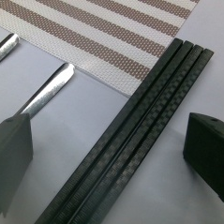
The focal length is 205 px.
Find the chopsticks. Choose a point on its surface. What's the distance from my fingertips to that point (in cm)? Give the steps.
Where the fingertips would meet: at (105, 123), depth ≈ 11.2 cm
Chopsticks: at (154, 89), depth ≈ 11.4 cm
Ahead = object depth - fingertip depth = 11.4 - 11.2 = 0.2 cm
Right of the fingertips ≈ 2.7 cm
Down from the fingertips ≈ -1.9 cm
Total distance = sqrt(ahead^2 + right^2 + down^2) = sqrt(0.2^2 + 2.7^2 + (-1.9)^2) = 3.3 cm
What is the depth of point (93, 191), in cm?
9.0
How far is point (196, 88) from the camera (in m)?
0.119
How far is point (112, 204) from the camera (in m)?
0.087
